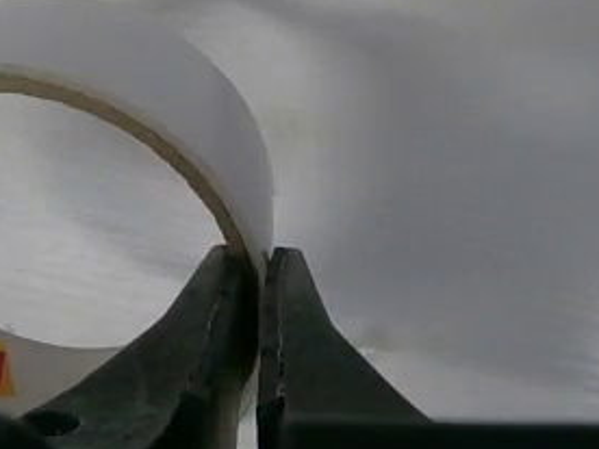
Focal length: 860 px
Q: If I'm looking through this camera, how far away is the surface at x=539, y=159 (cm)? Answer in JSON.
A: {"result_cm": 21}
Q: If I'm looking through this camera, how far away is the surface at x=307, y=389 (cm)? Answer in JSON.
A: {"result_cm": 9}
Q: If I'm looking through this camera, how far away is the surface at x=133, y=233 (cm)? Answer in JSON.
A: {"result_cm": 23}
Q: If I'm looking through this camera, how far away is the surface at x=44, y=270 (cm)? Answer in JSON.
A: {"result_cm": 24}
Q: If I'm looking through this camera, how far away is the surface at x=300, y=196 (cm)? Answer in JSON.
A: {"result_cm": 22}
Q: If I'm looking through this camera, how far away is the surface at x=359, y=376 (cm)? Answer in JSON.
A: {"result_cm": 9}
